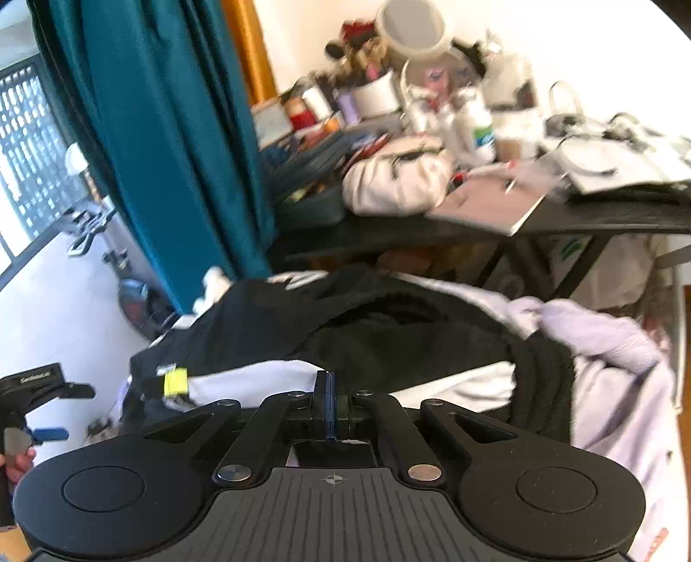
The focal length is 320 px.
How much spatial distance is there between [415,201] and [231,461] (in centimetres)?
52.9

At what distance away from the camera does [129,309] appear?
156.1cm

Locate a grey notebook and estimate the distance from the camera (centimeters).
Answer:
(488,202), 50.2 centimeters

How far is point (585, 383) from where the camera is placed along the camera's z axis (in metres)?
0.229

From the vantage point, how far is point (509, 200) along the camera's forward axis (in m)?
0.490

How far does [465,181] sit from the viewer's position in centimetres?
59.1

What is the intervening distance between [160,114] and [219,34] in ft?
0.641

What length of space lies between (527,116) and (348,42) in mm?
490

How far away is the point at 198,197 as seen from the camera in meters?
0.488

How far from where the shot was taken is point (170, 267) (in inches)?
21.80

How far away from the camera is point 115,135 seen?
0.375 meters

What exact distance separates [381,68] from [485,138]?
1.005 feet

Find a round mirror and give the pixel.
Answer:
(412,28)

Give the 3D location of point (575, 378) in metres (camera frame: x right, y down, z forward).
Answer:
(0.236, 0.075, 0.238)

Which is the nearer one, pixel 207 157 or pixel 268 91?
pixel 207 157

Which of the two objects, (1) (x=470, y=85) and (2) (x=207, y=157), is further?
(1) (x=470, y=85)

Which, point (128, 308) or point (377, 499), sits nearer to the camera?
point (377, 499)

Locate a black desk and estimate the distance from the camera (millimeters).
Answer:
(561, 215), 426 millimeters

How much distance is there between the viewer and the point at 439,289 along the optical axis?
1.213 ft

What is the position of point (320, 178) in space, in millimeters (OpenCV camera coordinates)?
(-18, -245, 622)

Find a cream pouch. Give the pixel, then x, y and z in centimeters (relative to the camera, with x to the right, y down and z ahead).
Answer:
(397, 182), at (11.6, -20.1, 51.9)
